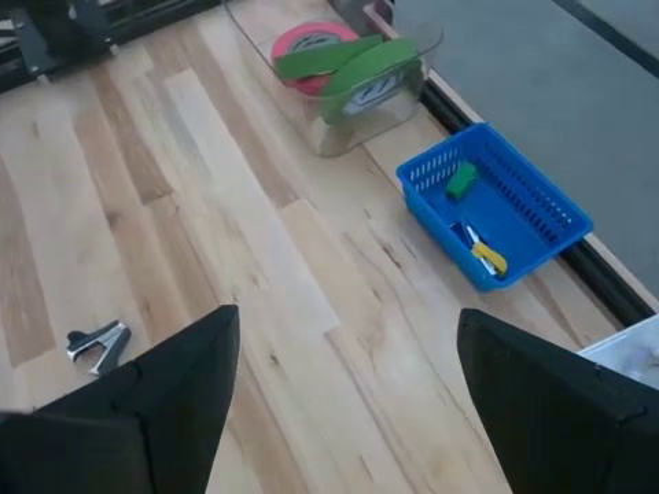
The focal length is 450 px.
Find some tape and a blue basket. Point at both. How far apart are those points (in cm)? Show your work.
Tape: pixel (382, 69), depth ≈ 43.2 cm
Blue basket: pixel (516, 210), depth ≈ 46.5 cm
Offset in the image plane ≈ 19.8 cm
Depth offset = 46.5 − 43.2 = 3.3 cm
Straight-line distance = √(offset in the image plane² + depth offset²) = √(19.8² + 3.3²) = 20.1 cm
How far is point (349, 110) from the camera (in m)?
0.485
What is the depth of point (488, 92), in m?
1.696
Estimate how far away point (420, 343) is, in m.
0.420
